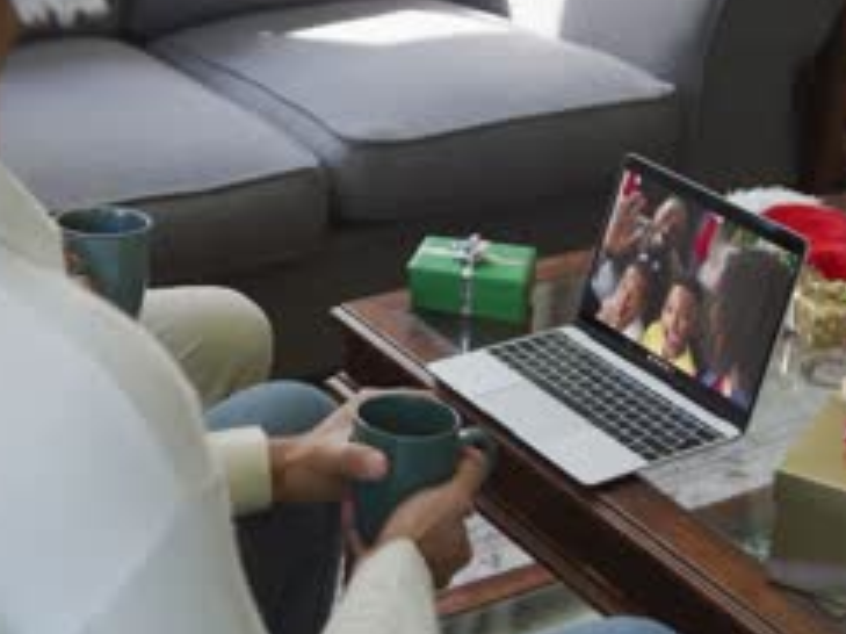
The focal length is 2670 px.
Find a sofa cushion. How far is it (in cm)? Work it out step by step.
Position in the image: (433, 102)
Edge pixels: (154, 47), (670, 144)
Size in pixels = √((670 - 154)² + (144 - 47)²) = 525 px
Real size ≈ 73.6 cm
Distance = focal length × real size / size in pixels = 2670 × 73.6 / 525 = 374.3 cm
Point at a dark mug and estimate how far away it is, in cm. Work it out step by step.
Position in the image: (405, 451)
Edge pixels: (360, 534), (440, 402)
Size in pixels = √((440 - 360)² + (534 - 402)²) = 154 px
Real size ≈ 13.2 cm
Distance = focal length × real size / size in pixels = 2670 × 13.2 / 154 = 228.9 cm
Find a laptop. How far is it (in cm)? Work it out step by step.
Position in the image: (645, 336)
Edge pixels: (527, 444), (774, 224)
Size in pixels = √((774 - 527)² + (444 - 224)²) = 331 px
Real size ≈ 33.8 cm
Distance = focal length × real size / size in pixels = 2670 × 33.8 / 331 = 272.6 cm
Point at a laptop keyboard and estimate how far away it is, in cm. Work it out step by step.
Position in the image: (607, 395)
Edge pixels: (506, 343), (701, 444)
Size in pixels = √((701 - 506)² + (444 - 343)²) = 220 px
Real size ≈ 22.5 cm
Distance = focal length × real size / size in pixels = 2670 × 22.5 / 220 = 273.1 cm
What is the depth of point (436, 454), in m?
2.268
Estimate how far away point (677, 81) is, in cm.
389.1
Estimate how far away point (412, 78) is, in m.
3.762
